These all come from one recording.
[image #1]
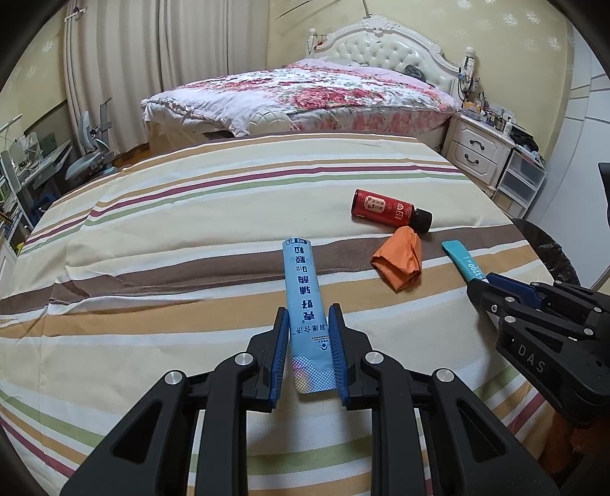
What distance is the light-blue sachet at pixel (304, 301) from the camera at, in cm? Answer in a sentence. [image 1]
Along the camera's viewing axis, the light-blue sachet at pixel (304, 301) is 12.3 centimeters out.
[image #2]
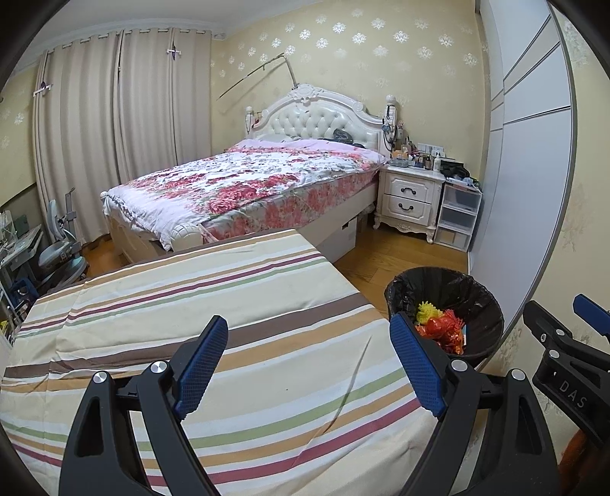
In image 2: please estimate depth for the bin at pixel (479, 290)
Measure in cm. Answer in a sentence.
From where the picture was taken, the bin at pixel (479, 290) is about 44.7 centimeters away.
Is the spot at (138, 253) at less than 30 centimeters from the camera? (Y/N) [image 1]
Y
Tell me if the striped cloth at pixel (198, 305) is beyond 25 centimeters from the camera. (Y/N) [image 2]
Y
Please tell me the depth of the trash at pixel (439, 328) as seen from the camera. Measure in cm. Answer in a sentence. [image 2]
Measured from the camera, the trash at pixel (439, 328) is 41.1 centimeters away.
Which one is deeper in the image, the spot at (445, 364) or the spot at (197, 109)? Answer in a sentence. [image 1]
In terms of distance to the camera, between the spot at (197, 109) and the spot at (445, 364) the larger belongs to the spot at (197, 109).
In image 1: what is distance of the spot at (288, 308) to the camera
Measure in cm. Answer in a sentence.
The distance from the camera to the spot at (288, 308) comes out to 12.6 centimeters.
